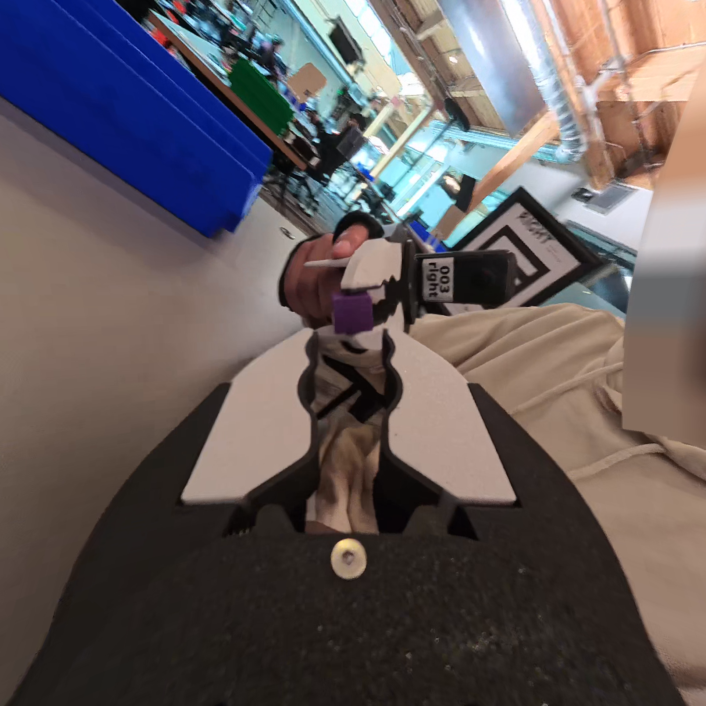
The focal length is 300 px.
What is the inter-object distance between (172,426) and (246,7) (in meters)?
6.384

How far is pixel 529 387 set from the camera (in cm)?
36.3

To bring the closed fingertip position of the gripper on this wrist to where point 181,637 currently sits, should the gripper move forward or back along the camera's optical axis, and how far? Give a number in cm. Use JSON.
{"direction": "back", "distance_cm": 10.2}

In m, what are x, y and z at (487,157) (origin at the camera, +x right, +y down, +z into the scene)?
(2.181, -3.171, 4.806)

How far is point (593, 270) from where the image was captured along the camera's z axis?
22.65 inches

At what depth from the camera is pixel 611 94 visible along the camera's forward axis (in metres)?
2.780

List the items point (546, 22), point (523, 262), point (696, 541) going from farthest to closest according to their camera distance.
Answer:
point (546, 22) → point (523, 262) → point (696, 541)

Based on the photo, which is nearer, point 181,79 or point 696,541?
point 696,541

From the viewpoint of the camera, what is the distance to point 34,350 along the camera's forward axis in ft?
0.558

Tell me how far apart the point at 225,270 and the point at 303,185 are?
4480mm

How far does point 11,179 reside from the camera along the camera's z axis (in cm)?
22.9

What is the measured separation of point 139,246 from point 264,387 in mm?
282

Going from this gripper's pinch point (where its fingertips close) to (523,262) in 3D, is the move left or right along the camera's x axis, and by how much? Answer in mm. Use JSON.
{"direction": "right", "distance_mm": 379}

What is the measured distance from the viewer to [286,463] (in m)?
0.069

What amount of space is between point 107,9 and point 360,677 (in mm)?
652

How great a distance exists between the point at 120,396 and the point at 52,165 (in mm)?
246

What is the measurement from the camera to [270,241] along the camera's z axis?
514 mm

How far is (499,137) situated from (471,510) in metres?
5.860

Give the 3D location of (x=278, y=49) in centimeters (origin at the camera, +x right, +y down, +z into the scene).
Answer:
(-107.0, -436.1, 425.6)

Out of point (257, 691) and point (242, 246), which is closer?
point (257, 691)

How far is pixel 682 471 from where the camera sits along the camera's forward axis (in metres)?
0.255

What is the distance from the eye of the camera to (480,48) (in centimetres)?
310.4

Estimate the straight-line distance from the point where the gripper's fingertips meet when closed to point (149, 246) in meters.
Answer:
0.266

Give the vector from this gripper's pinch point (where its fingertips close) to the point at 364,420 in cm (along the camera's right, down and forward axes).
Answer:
(2.3, 14.3, 44.1)

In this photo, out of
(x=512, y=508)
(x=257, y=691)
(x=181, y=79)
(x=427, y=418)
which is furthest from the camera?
(x=181, y=79)

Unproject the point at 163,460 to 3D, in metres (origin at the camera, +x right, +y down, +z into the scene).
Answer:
(-0.044, 0.025, 0.069)

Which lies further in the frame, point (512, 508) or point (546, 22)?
point (546, 22)
